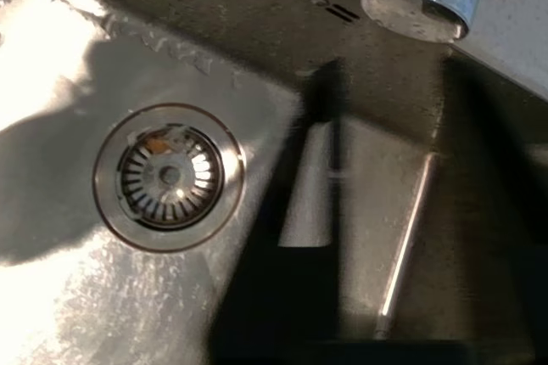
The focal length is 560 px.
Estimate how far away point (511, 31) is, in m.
0.323
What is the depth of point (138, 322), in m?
0.432
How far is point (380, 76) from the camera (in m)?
0.398
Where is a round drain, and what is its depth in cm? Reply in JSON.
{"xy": [170, 162], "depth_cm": 45.3}
